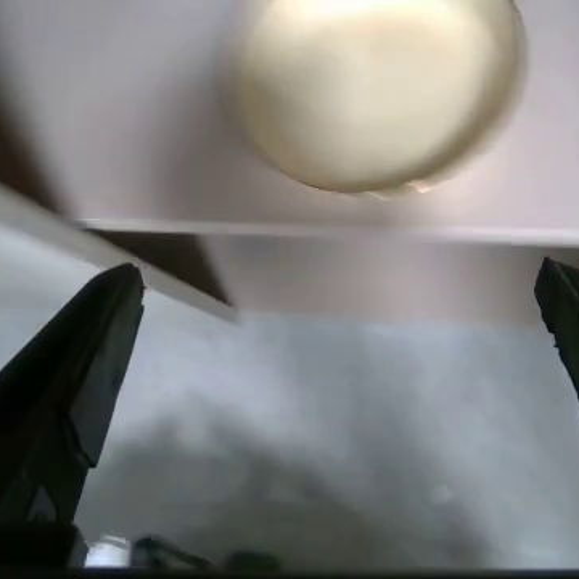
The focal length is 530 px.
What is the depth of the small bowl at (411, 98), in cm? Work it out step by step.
Real size ≈ 14.3 cm
Edge pixels: (240, 98), (515, 98)
Size in pixels = 515 − 240 = 275 px
Depth = focal length × real size / size in pixels = 530 × 14.3 / 275 = 27.6 cm
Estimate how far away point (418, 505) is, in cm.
58.6
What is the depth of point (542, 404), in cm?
56.2
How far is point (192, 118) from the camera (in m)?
0.314
